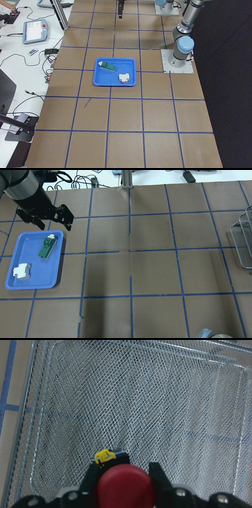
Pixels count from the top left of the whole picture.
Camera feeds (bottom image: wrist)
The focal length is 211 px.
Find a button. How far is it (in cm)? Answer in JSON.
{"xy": [125, 488], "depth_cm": 12.9}
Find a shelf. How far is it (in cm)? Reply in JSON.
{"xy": [143, 403], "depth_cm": 37.3}
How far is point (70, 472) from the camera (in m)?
0.357
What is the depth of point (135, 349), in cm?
36.7
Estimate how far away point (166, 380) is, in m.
0.377
